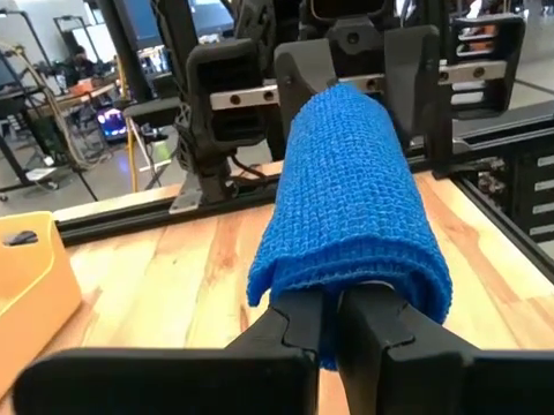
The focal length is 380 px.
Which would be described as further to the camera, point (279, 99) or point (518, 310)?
point (518, 310)

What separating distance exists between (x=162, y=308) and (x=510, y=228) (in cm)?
41.8

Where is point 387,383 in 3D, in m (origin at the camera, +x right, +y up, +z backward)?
(0.018, -0.029, -0.059)

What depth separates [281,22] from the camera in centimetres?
30.2

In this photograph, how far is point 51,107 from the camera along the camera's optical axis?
11.489 ft

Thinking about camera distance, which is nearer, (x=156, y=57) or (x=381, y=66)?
(x=381, y=66)

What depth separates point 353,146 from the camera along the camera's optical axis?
0.392ft

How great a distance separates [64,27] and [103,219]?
4.482 m

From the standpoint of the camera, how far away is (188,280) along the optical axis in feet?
1.588

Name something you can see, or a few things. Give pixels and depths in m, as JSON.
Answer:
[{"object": "roll", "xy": [350, 197], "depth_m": 0.098}]

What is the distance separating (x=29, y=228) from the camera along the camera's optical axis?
490mm

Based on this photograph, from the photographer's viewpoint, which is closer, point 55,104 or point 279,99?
point 279,99

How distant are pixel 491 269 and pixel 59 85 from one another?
4.443m

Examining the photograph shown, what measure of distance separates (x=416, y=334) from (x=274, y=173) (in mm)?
662

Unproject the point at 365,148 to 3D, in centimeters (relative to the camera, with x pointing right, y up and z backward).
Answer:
(2.8, 1.9, -11.9)

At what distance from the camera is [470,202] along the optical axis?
0.487 m

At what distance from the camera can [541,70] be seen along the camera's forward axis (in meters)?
3.662

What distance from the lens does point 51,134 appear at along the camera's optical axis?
369.0cm
